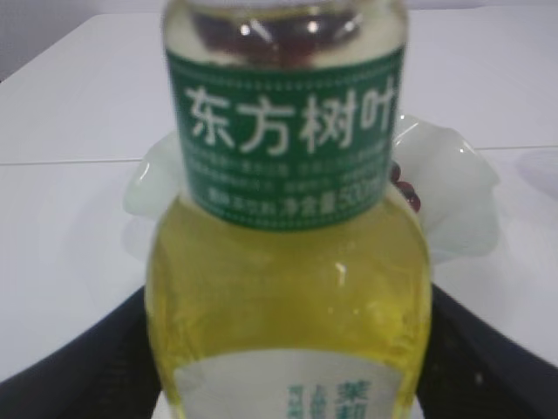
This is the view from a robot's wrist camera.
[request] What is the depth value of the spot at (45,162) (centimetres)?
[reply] That's 37.8 centimetres.
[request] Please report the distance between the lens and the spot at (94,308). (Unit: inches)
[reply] About 9.5 inches from the camera.
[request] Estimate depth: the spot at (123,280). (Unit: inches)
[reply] It's 10.2 inches away.
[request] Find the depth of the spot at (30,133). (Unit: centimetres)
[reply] That's 42.5 centimetres.
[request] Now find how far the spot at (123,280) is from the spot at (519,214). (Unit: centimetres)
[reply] I get 27.1 centimetres.
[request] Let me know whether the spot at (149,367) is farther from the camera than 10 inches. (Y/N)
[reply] N
